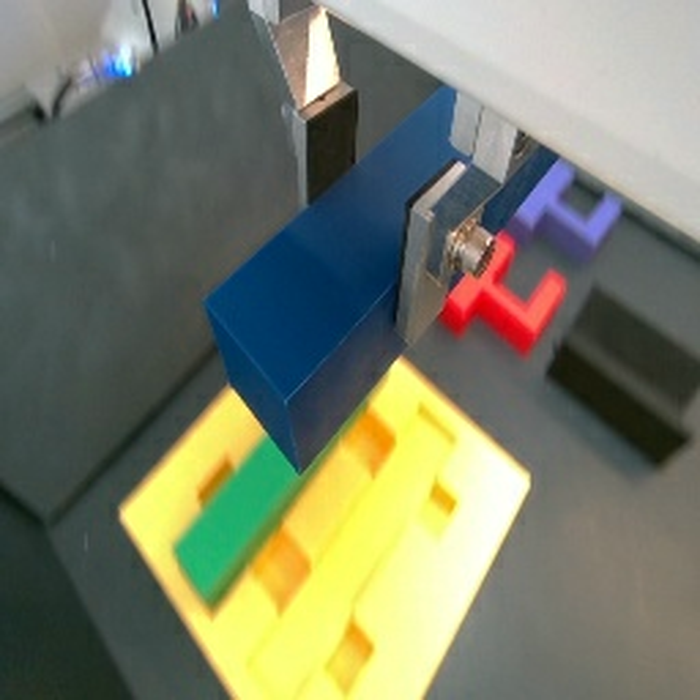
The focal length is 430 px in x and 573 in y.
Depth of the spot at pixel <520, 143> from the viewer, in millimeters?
About 107 millimeters.
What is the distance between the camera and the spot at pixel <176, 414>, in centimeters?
Depth: 42.6 centimeters.
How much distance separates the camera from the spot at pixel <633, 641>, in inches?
Looks like 13.3 inches.
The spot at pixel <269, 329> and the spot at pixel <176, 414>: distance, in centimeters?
approx 32.6 centimeters
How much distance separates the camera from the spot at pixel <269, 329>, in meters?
Somewhere near 0.137 meters.
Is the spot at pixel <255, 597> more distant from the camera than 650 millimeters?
no
